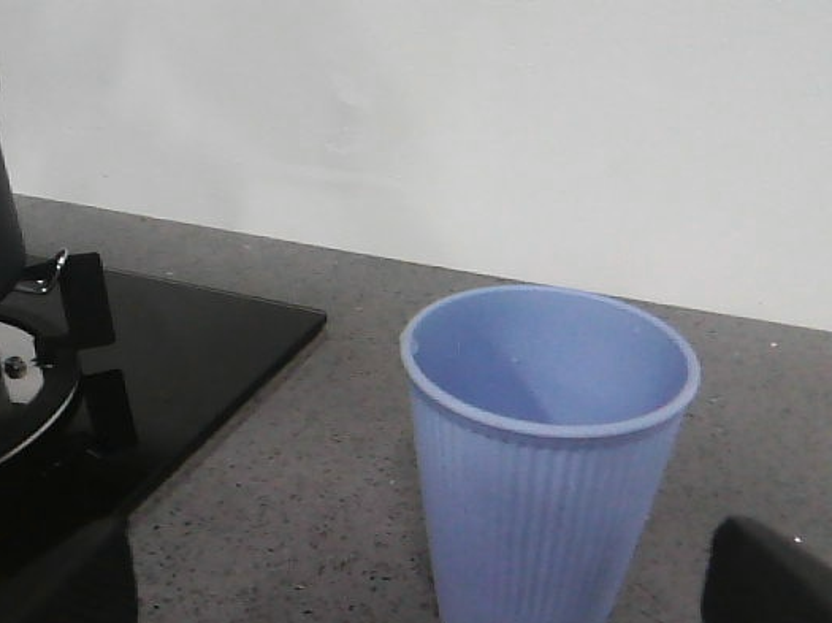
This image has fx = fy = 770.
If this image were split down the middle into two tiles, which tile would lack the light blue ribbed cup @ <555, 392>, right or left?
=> left
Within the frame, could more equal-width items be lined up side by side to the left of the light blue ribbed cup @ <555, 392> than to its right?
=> yes
